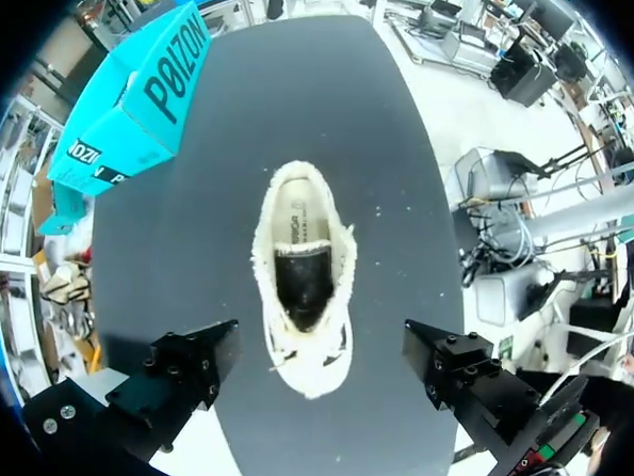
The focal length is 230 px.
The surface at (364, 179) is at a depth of 29 centimeters.
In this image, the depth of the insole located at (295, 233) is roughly 25 centimeters.
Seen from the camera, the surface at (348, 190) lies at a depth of 29 centimeters.
